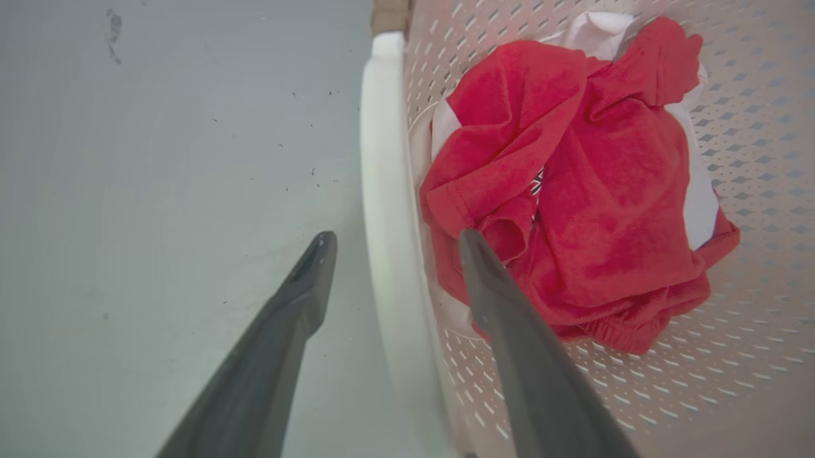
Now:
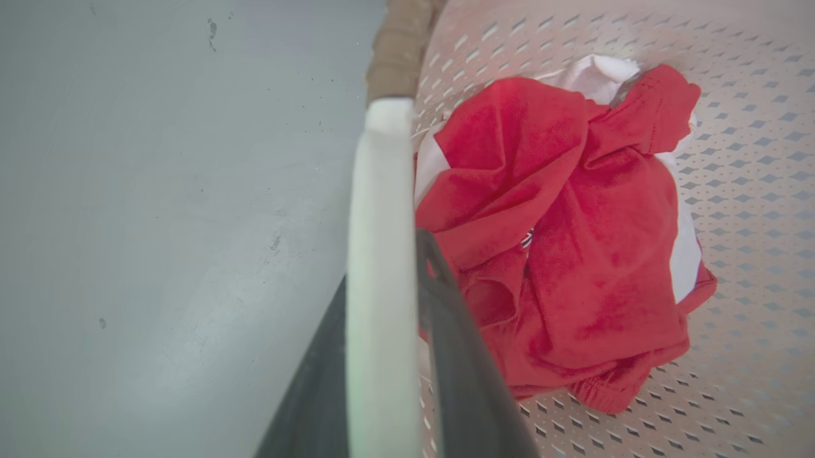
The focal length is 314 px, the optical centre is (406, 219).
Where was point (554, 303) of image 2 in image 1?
moved
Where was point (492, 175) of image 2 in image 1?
moved
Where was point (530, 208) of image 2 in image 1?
moved
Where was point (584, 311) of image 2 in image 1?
moved
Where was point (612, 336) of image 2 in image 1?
moved
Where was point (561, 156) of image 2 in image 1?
moved
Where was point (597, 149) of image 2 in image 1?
moved
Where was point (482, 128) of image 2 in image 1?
moved
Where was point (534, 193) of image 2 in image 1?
moved
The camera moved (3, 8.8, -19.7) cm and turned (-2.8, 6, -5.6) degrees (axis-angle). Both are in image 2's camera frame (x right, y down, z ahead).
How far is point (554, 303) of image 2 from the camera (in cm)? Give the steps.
In image 1: it moved, so can't triangulate
Depth by eye ≈ 15.7 cm
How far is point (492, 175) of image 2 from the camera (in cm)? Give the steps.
In image 1: it moved, so can't triangulate
Depth by eye ≈ 15.7 cm
